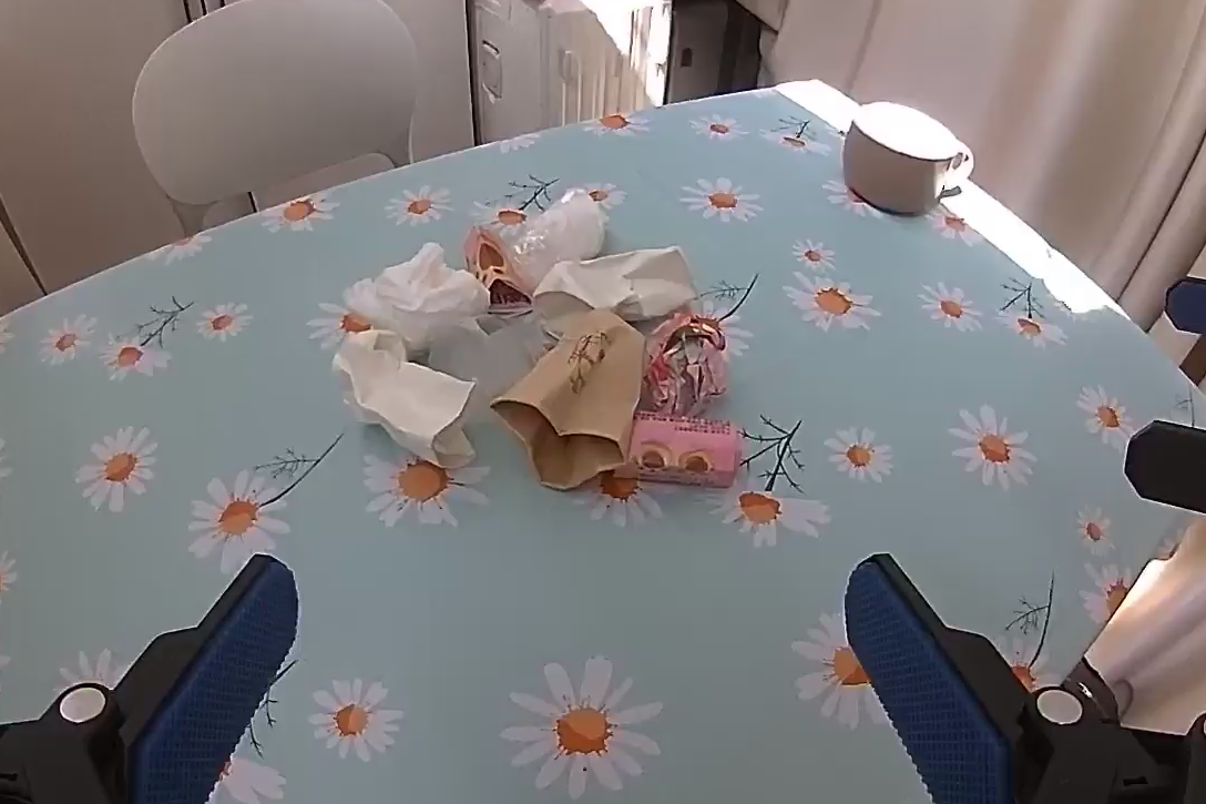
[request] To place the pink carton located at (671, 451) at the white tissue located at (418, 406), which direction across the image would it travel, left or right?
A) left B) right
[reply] A
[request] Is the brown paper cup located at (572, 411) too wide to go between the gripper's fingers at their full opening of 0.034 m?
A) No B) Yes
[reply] B
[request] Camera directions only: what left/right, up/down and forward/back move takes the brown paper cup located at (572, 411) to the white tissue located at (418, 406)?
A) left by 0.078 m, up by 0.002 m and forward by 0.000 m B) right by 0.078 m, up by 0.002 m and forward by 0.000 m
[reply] A
